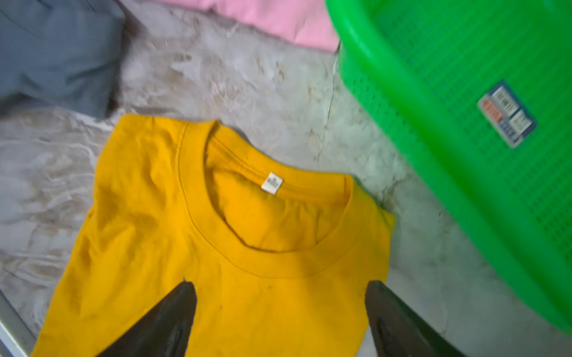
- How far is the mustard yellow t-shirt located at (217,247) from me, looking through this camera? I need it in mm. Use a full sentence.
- As far as I can tell, the mustard yellow t-shirt is 181mm from the camera.
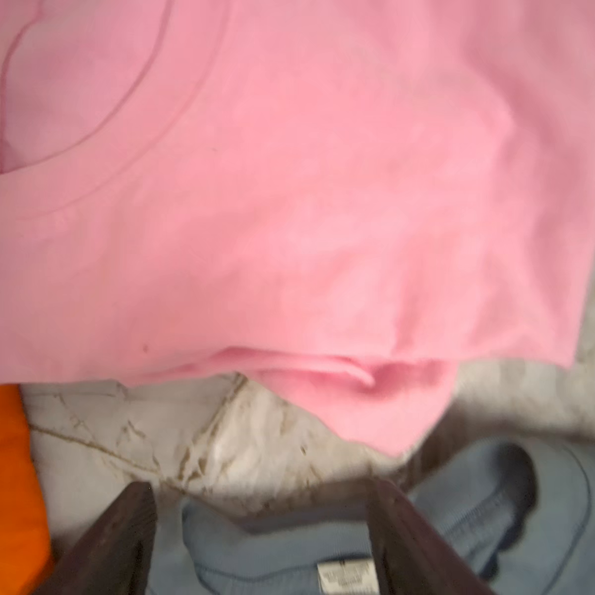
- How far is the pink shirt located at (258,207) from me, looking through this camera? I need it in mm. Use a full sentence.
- As far as I can tell, the pink shirt located at (258,207) is 124mm from the camera.
